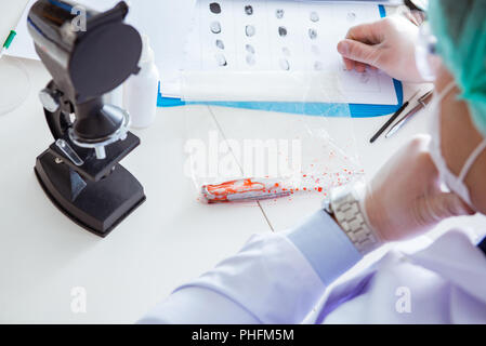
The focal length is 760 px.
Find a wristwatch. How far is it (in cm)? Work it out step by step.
Position in the image: (352, 215)
Endpoints: (338, 187), (369, 251)
Size in pixels = √((369 − 338)² + (251 − 187)²) = 71 px
Real size ≈ 7.2 cm
Depth = focal length × real size ÷ size in pixels = 760 × 7.2 ÷ 71 = 77.1 cm
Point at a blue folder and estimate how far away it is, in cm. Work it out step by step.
Position in the image: (300, 106)
Endpoints: (159, 106), (402, 100)
Size in pixels = √((402 − 159)² + (106 − 100)²) = 243 px
Real size ≈ 29.1 cm
Depth = focal length × real size ÷ size in pixels = 760 × 29.1 ÷ 243 = 91.0 cm
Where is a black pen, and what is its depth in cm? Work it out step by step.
Position in the image: (392, 119)
Endpoints: (369, 142), (419, 90)
Size in pixels = √((419 − 369)² + (142 − 90)²) = 72 px
Real size ≈ 8.6 cm
Depth = focal length × real size ÷ size in pixels = 760 × 8.6 ÷ 72 = 90.8 cm
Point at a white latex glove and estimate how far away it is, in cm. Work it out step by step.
Position in the image: (409, 195)
Endpoints: (383, 240), (429, 137)
Size in pixels = √((429 − 383)² + (240 − 137)²) = 113 px
Real size ≈ 11.1 cm
Depth = focal length × real size ÷ size in pixels = 760 × 11.1 ÷ 113 = 74.7 cm
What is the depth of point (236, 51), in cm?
93.7
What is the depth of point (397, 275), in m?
0.731
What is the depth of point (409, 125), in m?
0.913
